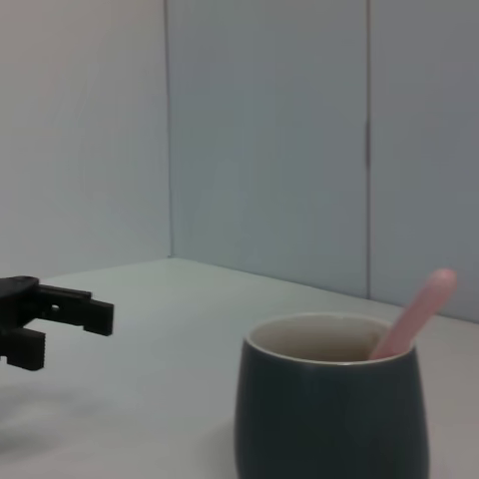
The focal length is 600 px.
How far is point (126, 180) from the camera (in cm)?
98.5
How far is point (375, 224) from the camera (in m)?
0.699
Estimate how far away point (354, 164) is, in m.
0.713
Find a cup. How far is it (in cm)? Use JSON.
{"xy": [326, 413], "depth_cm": 26.0}
